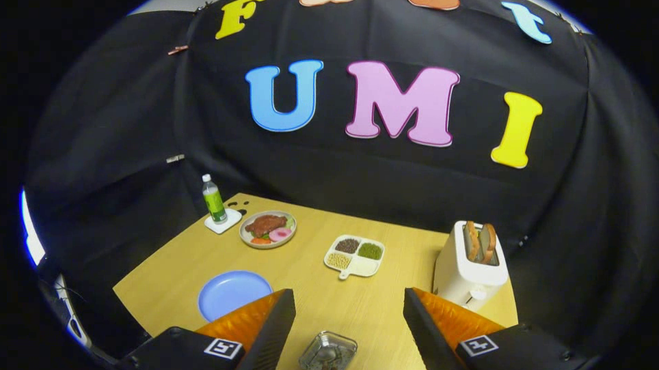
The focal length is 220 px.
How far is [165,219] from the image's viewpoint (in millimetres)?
961

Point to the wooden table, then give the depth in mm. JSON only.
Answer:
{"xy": [381, 308], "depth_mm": 432}

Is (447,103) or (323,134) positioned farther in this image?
(323,134)

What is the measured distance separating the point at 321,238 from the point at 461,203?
51.4cm

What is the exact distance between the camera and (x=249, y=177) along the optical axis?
1.016 metres

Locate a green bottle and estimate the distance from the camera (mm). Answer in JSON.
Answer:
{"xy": [214, 199], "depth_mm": 755}

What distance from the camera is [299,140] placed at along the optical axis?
0.808 m

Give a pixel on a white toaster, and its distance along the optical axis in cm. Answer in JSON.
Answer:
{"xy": [469, 268], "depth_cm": 32.6}

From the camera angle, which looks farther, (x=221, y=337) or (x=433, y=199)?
(x=433, y=199)

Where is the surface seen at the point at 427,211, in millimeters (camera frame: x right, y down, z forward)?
(356, 105, 756)

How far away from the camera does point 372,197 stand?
0.813 m

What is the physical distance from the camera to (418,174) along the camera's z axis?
0.706 meters

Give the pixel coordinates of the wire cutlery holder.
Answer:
(327, 353)

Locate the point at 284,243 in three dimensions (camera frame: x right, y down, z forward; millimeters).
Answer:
(-152, 215, 701)

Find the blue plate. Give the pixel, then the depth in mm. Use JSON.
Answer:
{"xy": [232, 292], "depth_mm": 477}

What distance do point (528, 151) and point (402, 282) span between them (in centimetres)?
64.0

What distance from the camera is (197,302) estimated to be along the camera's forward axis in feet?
1.371

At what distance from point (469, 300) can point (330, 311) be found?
31.0 centimetres

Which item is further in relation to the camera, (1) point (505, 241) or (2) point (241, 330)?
(1) point (505, 241)

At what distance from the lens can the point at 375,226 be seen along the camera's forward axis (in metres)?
0.782

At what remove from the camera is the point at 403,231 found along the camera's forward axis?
74.5cm

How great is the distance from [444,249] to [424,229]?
0.301 m
